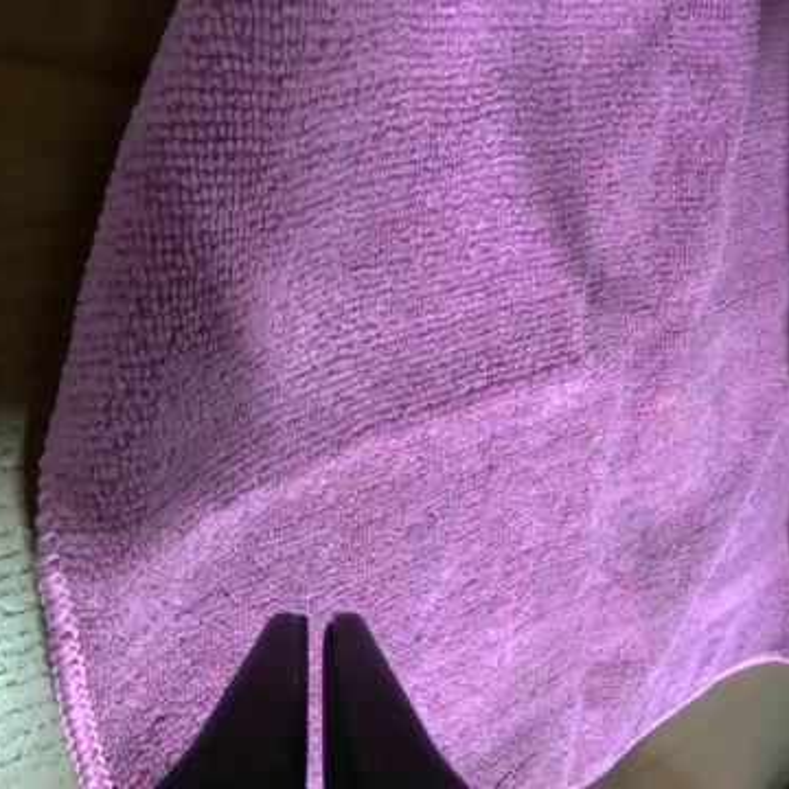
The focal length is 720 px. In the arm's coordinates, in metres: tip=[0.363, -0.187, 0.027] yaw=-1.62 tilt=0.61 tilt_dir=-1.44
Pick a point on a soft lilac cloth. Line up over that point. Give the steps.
Soft lilac cloth: at (487, 275)
Going straight down, the gripper lands at: (199, 542)
Gap right in the image ≈ 0.062 m
Gap up in the image ≈ 0.039 m
Image right, in the arm's axes = (cos(yaw), sin(yaw)) = (cos(-1.62), sin(-1.62)) = (-0.049, -0.999)
Image up, in the arm's axes = (-sin(yaw), cos(yaw)) = (0.999, -0.049)
Move = gap right × image right + gap up × image up = 0.062 × (-0.049, -0.999) + 0.039 × (0.999, -0.049) = (0.036, -0.064) m
Goal = tip + move = (0.363, -0.187) + (0.036, -0.064) = (0.399, -0.251) m
Length of the move = √(0.036² + (-0.064)²) = 0.073 m
Lined up to begin with (within 0.02 m)? 0.073 ≥ 0.02, so no
